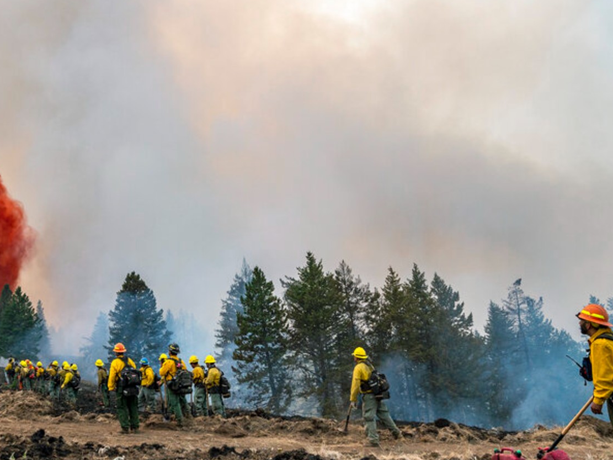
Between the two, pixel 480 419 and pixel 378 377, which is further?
pixel 480 419

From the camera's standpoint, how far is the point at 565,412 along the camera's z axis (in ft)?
149

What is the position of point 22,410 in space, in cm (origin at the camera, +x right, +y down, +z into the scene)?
(-1138, 721, 1903)

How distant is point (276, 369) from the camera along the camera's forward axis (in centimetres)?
3576

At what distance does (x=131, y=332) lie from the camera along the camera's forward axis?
50182mm

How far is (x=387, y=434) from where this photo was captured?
48.6 feet

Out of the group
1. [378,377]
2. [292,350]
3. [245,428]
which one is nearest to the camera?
[378,377]

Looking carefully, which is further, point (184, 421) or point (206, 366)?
point (206, 366)

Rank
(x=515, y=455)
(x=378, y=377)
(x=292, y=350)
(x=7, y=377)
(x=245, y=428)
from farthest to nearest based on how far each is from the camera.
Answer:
(x=7, y=377) > (x=292, y=350) > (x=245, y=428) > (x=378, y=377) > (x=515, y=455)

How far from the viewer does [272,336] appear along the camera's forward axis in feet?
115

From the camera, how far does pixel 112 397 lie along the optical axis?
28370 mm

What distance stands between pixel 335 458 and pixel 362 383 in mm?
3326

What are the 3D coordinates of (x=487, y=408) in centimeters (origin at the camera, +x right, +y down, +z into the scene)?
(1381, 1375, 3897)

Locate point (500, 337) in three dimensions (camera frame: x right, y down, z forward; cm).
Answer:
(1880, 1048, 4935)

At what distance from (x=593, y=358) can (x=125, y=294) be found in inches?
1986

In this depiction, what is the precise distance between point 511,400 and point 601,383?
39.5 metres

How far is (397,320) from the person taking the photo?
3635 centimetres

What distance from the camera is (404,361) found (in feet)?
120

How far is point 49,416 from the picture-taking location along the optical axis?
18.9 meters

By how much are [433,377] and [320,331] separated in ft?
30.3

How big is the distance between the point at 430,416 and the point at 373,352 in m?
8.67

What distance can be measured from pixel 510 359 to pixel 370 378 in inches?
1754
